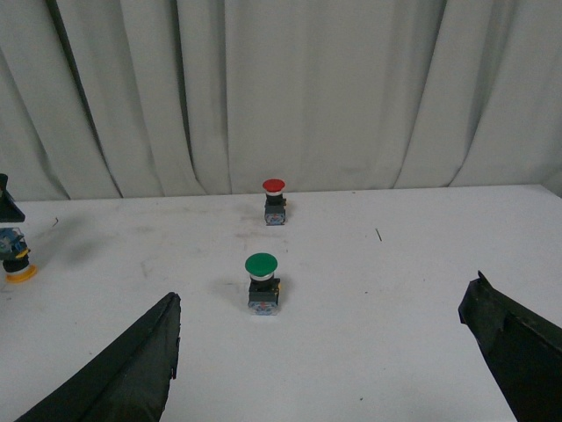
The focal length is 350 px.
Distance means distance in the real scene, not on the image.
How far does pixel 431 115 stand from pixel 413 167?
107mm

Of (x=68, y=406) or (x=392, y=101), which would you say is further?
(x=392, y=101)

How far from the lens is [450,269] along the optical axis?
50.8 cm

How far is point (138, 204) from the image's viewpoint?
0.702m

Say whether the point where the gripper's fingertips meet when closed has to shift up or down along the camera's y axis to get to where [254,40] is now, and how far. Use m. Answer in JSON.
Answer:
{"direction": "up", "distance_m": 0.295}

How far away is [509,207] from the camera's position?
0.653m

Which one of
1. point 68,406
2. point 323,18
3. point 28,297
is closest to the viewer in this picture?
point 68,406

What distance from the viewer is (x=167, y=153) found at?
651mm

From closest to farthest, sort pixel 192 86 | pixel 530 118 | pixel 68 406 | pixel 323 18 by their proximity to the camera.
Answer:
pixel 68 406 → pixel 323 18 → pixel 192 86 → pixel 530 118

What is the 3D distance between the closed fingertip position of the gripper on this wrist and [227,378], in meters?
0.315

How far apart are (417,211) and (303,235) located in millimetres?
225

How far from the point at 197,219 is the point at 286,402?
38.6 cm

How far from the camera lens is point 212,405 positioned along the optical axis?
13.54 inches

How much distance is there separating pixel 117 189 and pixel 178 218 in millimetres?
174

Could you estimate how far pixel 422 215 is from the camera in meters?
0.634

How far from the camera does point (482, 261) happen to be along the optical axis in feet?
1.714

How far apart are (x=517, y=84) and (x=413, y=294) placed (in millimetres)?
412

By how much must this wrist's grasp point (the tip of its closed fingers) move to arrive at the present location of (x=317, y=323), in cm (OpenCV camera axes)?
(3.6, 11.0, 32.9)

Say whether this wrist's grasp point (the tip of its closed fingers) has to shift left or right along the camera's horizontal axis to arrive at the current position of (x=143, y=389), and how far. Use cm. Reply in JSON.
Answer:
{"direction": "left", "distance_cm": 3.9}

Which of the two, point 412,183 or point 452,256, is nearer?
point 452,256

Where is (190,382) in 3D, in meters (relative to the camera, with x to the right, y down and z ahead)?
(-0.095, 0.176, 0.366)

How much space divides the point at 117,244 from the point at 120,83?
0.273 metres

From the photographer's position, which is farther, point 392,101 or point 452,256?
point 392,101

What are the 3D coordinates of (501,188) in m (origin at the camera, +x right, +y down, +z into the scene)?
(0.454, -0.055, 0.715)

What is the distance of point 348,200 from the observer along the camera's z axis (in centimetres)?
68.9

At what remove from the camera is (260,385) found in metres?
0.361

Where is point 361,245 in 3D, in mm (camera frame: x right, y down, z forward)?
(128, 49, 563)
